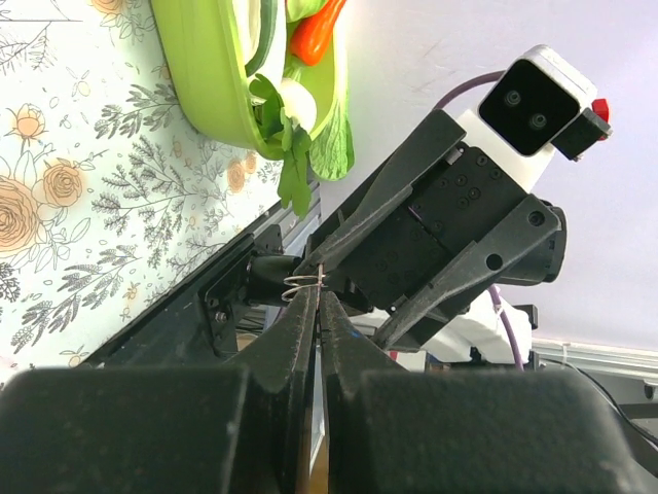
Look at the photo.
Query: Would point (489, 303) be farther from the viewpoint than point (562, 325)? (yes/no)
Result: no
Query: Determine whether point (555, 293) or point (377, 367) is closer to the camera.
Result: point (377, 367)
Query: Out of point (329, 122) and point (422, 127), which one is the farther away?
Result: point (329, 122)
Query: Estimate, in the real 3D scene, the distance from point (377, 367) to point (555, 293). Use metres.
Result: 0.733
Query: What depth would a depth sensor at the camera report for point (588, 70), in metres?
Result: 0.543
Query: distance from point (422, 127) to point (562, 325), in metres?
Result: 0.670
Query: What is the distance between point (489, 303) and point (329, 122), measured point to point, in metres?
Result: 0.344
